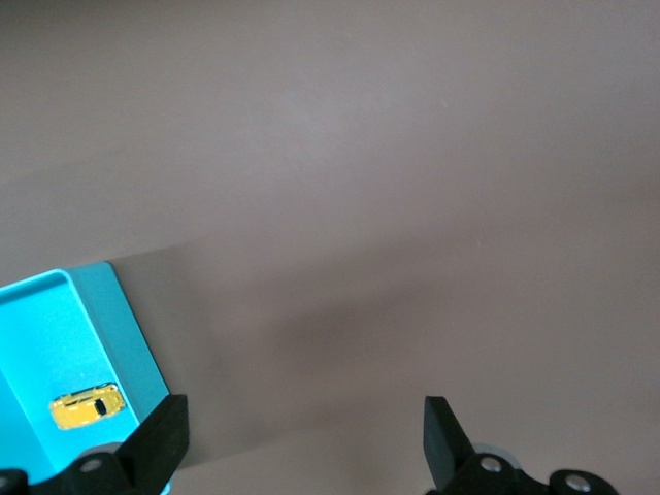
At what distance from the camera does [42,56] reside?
1.608ft

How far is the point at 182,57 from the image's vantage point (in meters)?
0.487

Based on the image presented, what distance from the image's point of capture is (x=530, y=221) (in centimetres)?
52.5

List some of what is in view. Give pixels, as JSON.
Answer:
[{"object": "car", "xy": [89, 407]}]

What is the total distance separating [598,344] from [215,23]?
2.189 ft

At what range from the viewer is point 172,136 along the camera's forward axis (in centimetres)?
50.3

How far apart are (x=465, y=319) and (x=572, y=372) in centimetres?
18.1

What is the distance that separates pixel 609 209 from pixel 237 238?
0.492 m

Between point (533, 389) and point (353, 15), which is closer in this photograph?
point (353, 15)

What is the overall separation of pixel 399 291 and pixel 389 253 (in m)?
0.056

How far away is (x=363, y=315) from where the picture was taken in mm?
555

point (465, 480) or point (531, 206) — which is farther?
point (531, 206)

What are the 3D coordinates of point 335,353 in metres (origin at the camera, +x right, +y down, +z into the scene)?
(0.003, 0.144, 0.567)

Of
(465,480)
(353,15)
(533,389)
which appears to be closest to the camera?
(465,480)

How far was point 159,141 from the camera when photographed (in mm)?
504

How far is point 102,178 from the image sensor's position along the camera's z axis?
513 mm

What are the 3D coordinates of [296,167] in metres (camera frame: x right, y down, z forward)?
(-0.047, -0.108, 0.511)

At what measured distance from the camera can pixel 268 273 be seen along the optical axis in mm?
541
